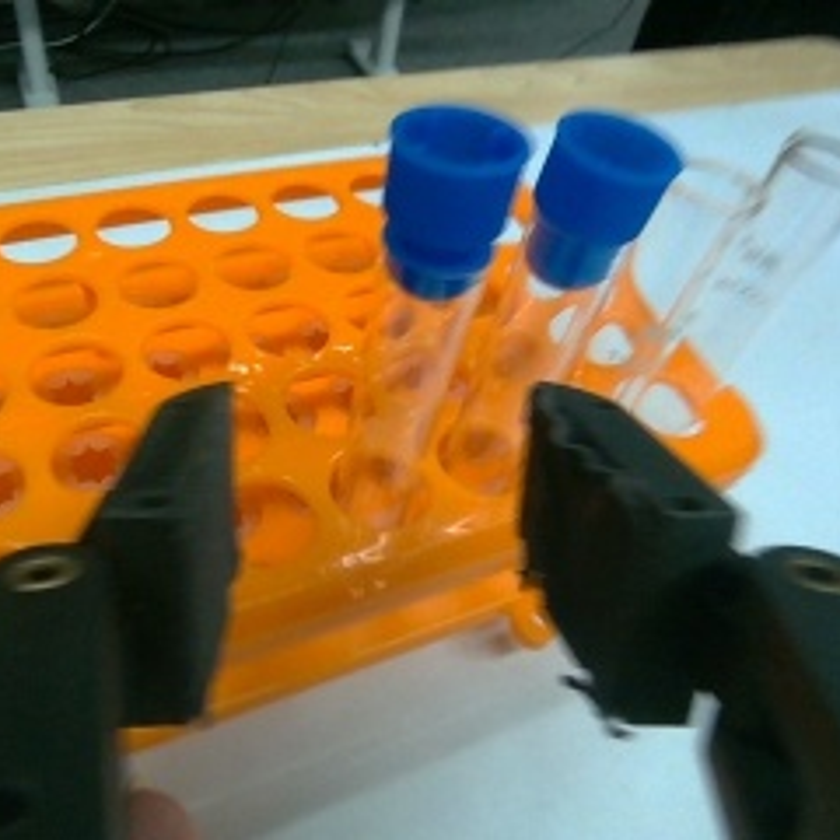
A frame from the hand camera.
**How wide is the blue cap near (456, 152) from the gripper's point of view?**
1.5cm

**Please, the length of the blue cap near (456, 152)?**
2.2cm

